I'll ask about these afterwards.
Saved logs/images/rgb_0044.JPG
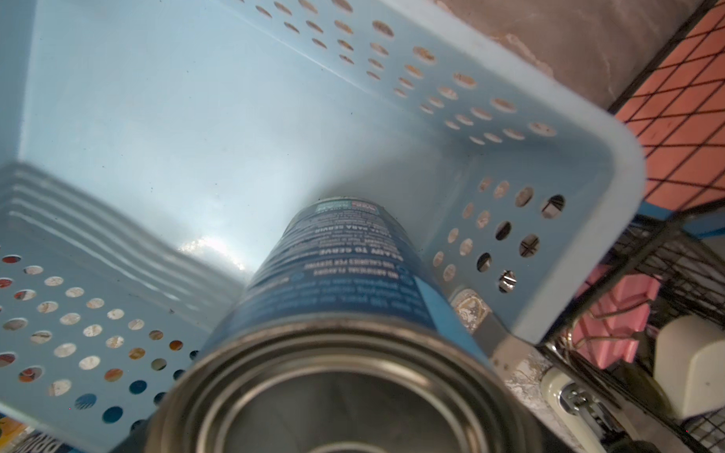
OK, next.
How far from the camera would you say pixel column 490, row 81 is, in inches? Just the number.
3.2

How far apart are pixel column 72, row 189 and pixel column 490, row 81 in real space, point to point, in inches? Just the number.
9.9

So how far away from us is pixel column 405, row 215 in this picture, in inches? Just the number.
6.7

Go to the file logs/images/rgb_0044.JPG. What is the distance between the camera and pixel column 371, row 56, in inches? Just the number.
4.2

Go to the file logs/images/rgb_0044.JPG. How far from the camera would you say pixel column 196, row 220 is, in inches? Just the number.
6.7

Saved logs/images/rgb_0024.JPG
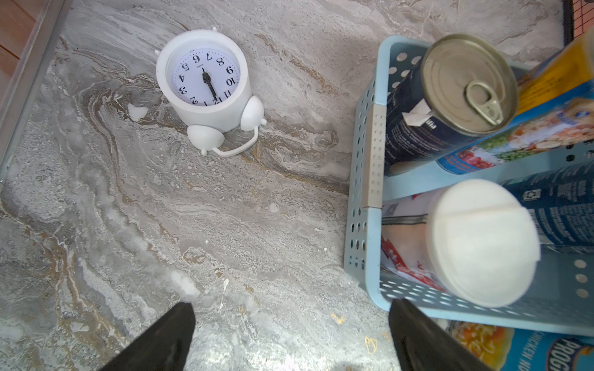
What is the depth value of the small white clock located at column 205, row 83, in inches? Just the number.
8.3

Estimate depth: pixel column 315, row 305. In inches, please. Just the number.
8.4

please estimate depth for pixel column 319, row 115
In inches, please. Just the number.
9.8

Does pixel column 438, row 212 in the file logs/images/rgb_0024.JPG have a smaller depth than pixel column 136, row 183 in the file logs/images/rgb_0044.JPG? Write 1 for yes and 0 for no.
1

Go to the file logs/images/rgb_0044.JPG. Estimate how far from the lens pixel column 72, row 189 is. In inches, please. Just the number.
6.5

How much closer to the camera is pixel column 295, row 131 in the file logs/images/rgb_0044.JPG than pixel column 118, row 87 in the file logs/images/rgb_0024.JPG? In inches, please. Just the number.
2.8

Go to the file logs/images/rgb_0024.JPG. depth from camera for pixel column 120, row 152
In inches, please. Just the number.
8.6

